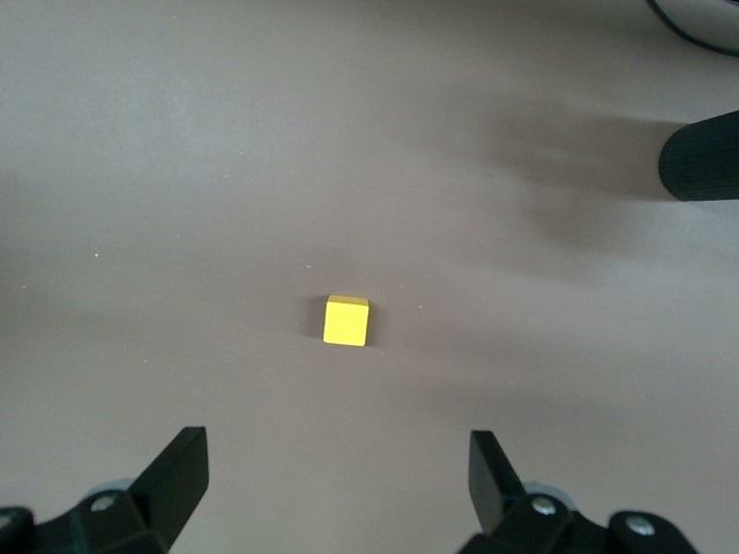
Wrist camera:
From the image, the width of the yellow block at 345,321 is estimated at 5.3 centimeters.
